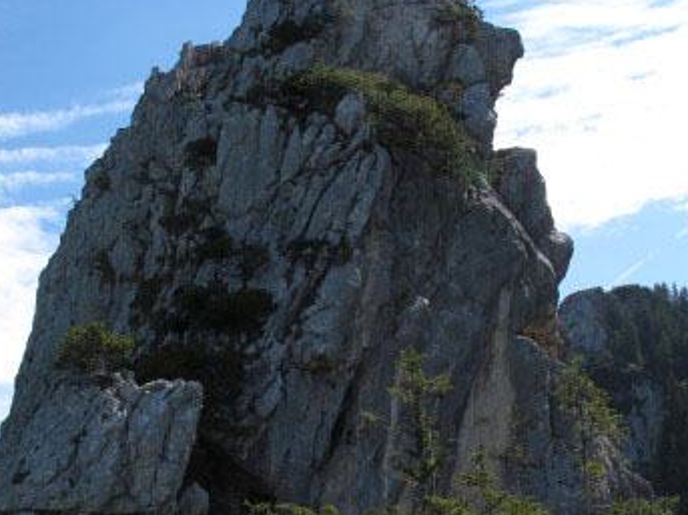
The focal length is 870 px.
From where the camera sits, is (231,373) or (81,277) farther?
(81,277)

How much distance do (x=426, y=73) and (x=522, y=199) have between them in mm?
8932

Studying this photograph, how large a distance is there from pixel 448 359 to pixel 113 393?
1498 cm

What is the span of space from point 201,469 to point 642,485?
2862 cm

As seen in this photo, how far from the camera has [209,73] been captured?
161 feet

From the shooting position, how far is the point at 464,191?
41.8 meters

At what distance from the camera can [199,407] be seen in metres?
28.6

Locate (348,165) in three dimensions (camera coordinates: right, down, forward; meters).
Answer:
(0.22, -4.07, 38.76)

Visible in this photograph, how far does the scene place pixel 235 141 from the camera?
1612 inches

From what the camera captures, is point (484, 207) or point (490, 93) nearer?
point (484, 207)

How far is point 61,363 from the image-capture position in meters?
29.4

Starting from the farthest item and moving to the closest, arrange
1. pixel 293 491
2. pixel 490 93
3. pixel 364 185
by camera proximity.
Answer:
pixel 490 93 → pixel 364 185 → pixel 293 491

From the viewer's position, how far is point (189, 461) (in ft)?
98.6

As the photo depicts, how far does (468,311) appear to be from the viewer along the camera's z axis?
129 ft

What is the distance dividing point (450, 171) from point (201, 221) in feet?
38.4

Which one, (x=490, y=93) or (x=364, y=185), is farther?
(x=490, y=93)

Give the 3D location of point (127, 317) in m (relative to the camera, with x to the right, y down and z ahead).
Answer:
(-9.70, 2.74, 40.13)

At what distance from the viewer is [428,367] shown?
3690 centimetres

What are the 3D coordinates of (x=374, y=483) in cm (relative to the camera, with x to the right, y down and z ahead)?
(116, 872, 3314)

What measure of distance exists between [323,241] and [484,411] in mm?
10629

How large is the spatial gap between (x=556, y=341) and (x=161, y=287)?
21.4m

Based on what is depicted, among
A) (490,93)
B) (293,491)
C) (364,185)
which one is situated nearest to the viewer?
(293,491)

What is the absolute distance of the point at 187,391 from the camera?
94.1ft
